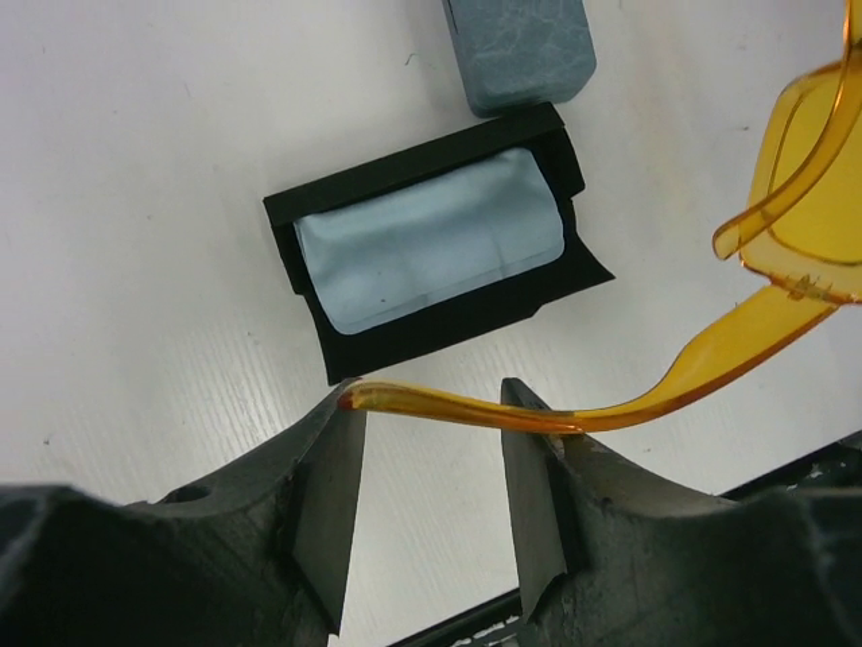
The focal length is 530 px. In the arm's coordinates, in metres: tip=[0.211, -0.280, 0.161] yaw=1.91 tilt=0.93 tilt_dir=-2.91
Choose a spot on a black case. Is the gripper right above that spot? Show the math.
Black case: at (507, 302)
Spot straight below the gripper: (397, 368)
Gap right in the picture ≈ 0.056 m
Gap up in the picture ≈ 0.034 m
Picture right, in the arm's axes = (cos(yaw), sin(yaw)) = (cos(1.91), sin(1.91)) = (-0.333, 0.943)
Picture up, in the arm's axes = (-sin(yaw), cos(yaw)) = (-0.943, -0.333)
Move = gap right × picture right + gap up × picture up = 0.056 × (-0.333, 0.943) + 0.034 × (-0.943, -0.333) = (-0.051, 0.041) m
New position = tip + move = (0.211, -0.280) + (-0.051, 0.041) = (0.160, -0.239) m
Distance to move = √((-0.051)² + 0.041²) = 0.065 m
Lined up (within 0.02 m)? 0.065 ≥ 0.02, so no
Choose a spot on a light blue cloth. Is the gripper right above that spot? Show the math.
Light blue cloth: at (399, 252)
Spot straight below the gripper: (397, 368)
Gap right in the picture ≈ 0.001 m
Gap up in the picture ≈ 0.062 m
Picture right, in the arm's axes = (cos(yaw), sin(yaw)) = (cos(1.91), sin(1.91)) = (-0.333, 0.943)
Picture up, in the arm's axes = (-sin(yaw), cos(yaw)) = (-0.943, -0.333)
Move = gap right × picture right + gap up × picture up = 0.001 × (-0.333, 0.943) + 0.062 × (-0.943, -0.333) = (-0.059, -0.020) m
New position = tip + move = (0.211, -0.280) + (-0.059, -0.020) = (0.152, -0.300) m
Distance to move = √((-0.059)² + (-0.020)²) = 0.062 m
Lined up (within 0.02 m)? 0.062 ≥ 0.02, so no
